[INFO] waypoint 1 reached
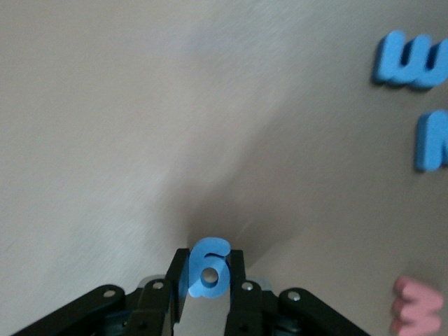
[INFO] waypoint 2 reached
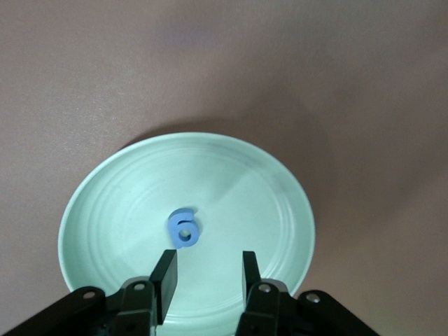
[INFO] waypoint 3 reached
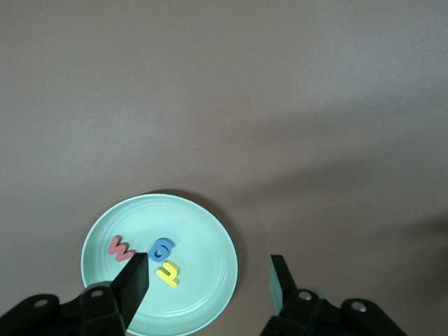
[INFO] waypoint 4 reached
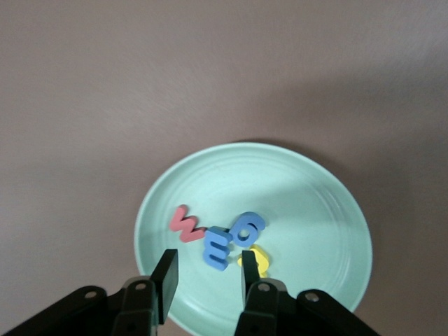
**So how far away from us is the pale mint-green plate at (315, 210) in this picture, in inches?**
Approximately 9.1 inches.

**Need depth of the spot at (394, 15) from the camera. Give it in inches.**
Approximately 7.6 inches.

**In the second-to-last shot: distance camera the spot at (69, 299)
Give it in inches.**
Approximately 14.8 inches.

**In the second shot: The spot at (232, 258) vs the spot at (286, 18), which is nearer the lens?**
The spot at (286, 18).

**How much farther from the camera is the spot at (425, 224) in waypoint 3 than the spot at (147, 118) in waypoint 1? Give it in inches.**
8.6 inches.

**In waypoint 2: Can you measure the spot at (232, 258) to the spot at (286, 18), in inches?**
Approximately 7.8 inches.

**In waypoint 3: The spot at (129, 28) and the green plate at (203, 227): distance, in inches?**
Approximately 10.4 inches.

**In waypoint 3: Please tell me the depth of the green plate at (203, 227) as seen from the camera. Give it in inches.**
Approximately 14.1 inches.

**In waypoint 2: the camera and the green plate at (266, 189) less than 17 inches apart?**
Yes.

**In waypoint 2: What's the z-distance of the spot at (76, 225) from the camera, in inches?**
Approximately 8.0 inches.

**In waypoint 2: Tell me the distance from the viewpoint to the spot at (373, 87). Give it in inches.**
Approximately 8.5 inches.

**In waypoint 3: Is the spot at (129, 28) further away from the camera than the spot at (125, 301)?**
Yes.

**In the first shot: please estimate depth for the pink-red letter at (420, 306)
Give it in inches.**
Approximately 6.3 inches.

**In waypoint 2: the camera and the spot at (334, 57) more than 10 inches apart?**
No.

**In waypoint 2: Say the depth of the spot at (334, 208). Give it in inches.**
Approximately 9.8 inches.

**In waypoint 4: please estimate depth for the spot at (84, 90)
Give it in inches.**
Approximately 9.5 inches.

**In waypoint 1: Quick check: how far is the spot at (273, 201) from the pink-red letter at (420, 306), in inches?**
Approximately 4.3 inches.

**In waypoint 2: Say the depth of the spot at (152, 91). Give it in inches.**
Approximately 7.7 inches.

